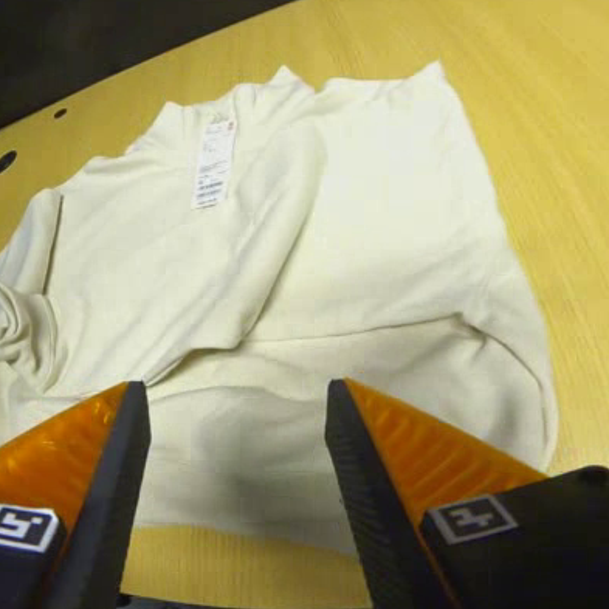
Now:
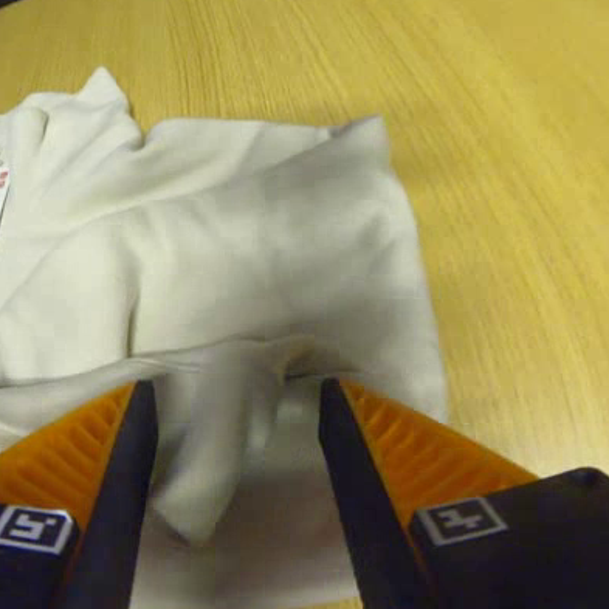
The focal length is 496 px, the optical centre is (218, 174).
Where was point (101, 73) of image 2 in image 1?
[284, 69]
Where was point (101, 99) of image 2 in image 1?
[287, 81]
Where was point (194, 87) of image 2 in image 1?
[346, 74]
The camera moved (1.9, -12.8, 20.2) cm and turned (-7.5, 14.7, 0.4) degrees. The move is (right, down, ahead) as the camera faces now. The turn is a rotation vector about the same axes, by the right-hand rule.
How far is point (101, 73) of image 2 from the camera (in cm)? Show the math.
Same point in image 1: (284, 69)
Lens distortion: too large to triangulate
Depth by eye ~ 31.9 cm
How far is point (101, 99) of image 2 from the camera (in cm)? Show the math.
Same point in image 1: (287, 81)
Lens distortion: too large to triangulate
Depth by eye ~ 30.4 cm
